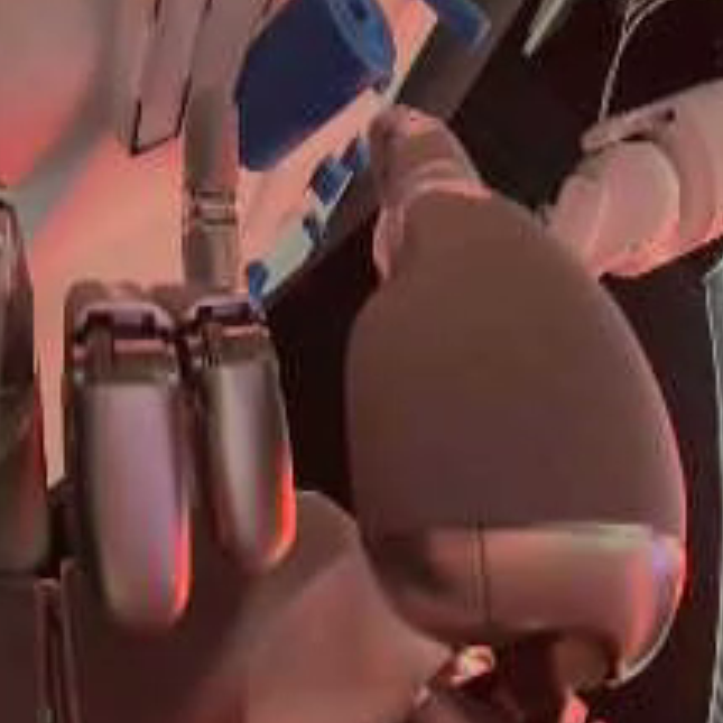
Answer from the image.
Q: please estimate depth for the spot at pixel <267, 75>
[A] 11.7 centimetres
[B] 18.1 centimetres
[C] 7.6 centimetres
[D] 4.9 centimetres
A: A
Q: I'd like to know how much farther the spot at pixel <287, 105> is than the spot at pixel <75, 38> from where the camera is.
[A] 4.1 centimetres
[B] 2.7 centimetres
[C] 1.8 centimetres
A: A
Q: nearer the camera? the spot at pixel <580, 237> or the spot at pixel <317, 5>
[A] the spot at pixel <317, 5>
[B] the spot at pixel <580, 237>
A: A
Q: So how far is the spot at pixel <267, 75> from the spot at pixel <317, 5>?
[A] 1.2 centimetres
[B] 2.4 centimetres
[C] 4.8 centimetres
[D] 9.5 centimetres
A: B
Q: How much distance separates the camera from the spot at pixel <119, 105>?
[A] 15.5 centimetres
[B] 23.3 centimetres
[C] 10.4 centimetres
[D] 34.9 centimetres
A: C
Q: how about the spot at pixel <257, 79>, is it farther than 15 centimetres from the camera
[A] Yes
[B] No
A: B
